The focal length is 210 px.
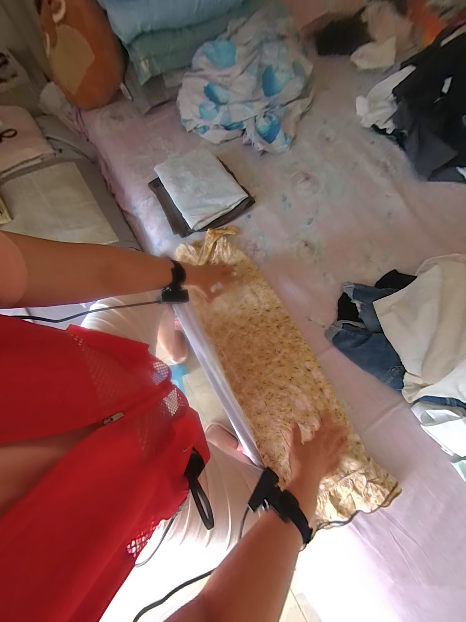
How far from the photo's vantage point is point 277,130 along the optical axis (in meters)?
0.840

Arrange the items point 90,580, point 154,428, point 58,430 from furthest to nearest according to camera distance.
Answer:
point 154,428
point 58,430
point 90,580

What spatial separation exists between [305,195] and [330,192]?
0.297 ft

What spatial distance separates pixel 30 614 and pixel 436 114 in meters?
1.470

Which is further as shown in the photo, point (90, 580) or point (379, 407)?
point (379, 407)

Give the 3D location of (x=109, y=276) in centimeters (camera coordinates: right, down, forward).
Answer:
(-20.1, -5.7, 34.5)

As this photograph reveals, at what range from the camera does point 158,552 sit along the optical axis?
377 mm

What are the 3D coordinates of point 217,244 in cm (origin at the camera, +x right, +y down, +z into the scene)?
(-4.8, -21.1, 67.0)

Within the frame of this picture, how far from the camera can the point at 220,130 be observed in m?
0.857

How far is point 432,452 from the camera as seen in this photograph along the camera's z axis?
1.558 feet

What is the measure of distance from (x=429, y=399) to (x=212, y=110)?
1163mm

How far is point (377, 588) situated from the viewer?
1.383 feet

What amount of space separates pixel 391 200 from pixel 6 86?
6.301 ft

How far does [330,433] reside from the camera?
0.472m

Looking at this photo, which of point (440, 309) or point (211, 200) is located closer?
point (440, 309)

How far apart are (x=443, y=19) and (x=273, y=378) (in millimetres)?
2074

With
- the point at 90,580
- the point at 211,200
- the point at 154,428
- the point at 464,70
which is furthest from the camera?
the point at 464,70

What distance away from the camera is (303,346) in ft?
1.833

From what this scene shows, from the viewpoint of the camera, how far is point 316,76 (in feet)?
3.187

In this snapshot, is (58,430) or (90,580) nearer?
(90,580)

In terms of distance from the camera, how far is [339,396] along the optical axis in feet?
1.721

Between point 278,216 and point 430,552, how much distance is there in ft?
2.960

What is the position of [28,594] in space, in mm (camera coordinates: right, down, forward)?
(-131, 182, 136)
